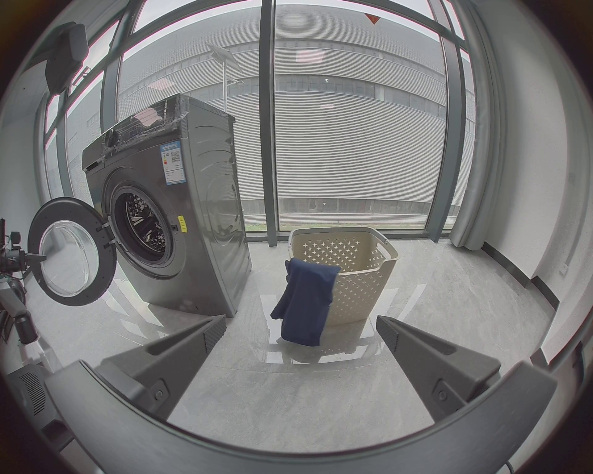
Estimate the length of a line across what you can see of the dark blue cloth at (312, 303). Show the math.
Real size ≈ 15.4 cm
Opposite edges: (282, 295), (329, 308)
Size in pixels = √((329 − 282)² + (308 − 295)²) = 49 px
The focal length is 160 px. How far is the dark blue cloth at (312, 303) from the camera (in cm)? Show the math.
Distance from the camera = focal length × real size / size in pixels = 160 × 15.4 / 49 = 50.3 cm
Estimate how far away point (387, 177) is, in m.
1.13
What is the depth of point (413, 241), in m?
1.26
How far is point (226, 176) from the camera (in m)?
0.59
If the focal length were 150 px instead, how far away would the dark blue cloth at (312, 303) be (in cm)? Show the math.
Distance from the camera = focal length × real size / size in pixels = 150 × 15.4 / 49 = 47.1 cm
